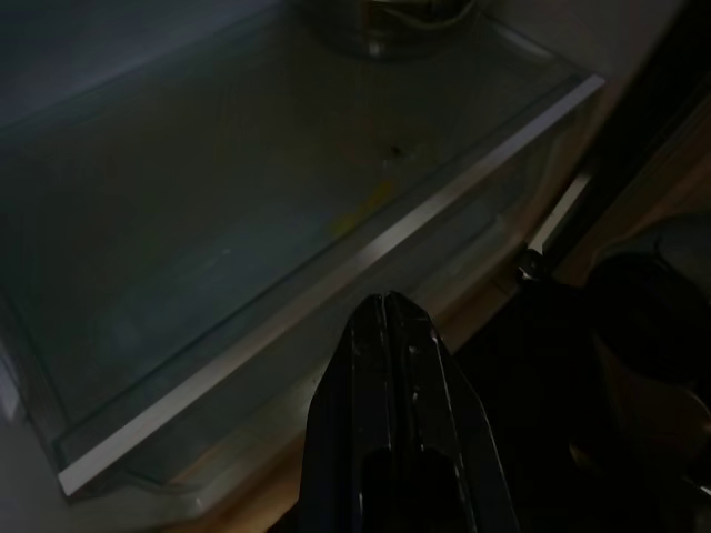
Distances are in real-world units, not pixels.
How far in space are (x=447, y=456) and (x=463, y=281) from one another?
525mm

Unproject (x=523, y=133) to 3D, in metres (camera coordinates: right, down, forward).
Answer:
(0.131, -0.106, 0.361)

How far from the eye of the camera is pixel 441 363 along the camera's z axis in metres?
0.081

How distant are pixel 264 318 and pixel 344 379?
19.3 centimetres

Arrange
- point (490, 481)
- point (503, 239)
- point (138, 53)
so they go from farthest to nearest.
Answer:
point (503, 239) → point (138, 53) → point (490, 481)

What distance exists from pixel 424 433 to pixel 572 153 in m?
0.457

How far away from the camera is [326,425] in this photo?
73 mm

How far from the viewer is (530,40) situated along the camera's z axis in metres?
0.386

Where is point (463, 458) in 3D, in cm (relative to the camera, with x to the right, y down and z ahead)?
(1.5, 2.9, 6.7)

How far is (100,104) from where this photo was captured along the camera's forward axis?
0.356 metres

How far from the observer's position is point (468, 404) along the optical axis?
0.075 meters

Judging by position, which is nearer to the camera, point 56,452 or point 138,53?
point 56,452

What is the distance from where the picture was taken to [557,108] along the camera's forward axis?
1.230 ft

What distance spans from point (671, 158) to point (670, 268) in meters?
0.168

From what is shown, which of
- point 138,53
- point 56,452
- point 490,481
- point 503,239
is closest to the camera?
point 490,481

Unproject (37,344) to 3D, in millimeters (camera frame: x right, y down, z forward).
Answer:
(-177, 43, 245)

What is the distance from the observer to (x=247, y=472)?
440mm

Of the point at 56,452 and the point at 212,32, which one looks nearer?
the point at 56,452

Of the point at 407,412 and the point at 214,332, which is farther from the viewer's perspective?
the point at 214,332

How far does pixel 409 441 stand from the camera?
70 mm

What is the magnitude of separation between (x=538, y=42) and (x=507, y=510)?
1.359ft

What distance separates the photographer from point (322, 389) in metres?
0.081

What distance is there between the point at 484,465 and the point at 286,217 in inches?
10.04
